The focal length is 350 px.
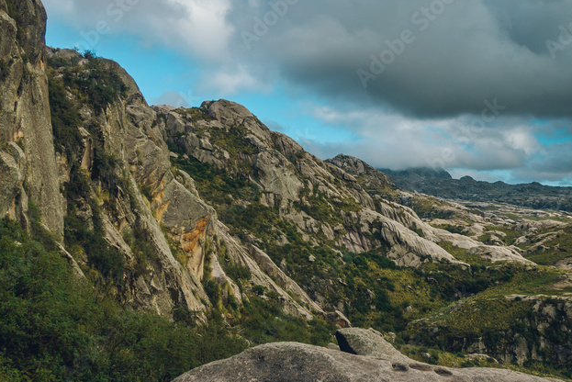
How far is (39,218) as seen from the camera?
88.5 feet

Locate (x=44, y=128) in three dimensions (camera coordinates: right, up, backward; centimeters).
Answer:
(-1783, 494, -3084)

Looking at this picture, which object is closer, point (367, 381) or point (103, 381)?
point (367, 381)

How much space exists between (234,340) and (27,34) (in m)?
29.9

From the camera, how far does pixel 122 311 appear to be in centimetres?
2819

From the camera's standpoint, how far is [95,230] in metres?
34.1

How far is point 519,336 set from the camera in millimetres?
66325

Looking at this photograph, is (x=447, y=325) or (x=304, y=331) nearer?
(x=304, y=331)

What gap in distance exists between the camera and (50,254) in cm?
2344

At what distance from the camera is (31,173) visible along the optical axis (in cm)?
2817

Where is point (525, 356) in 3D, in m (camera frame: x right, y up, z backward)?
(48.82, -33.50, -64.69)

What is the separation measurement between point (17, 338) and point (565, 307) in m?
86.1

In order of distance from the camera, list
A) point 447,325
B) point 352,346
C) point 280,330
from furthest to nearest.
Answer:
point 447,325 → point 280,330 → point 352,346

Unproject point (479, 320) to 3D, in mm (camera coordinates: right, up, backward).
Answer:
(43285, -28618, -72185)

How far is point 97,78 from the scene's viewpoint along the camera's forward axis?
42.8 metres

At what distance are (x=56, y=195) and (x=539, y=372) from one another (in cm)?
7839

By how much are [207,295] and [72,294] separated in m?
27.9

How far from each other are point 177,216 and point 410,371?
42220mm

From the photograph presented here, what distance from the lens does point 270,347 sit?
15487 millimetres

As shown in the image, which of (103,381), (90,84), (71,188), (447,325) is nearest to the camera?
(103,381)

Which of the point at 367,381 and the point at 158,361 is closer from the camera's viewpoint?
the point at 367,381

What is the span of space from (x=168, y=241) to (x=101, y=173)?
1299 cm

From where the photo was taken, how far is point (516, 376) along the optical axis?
13299mm
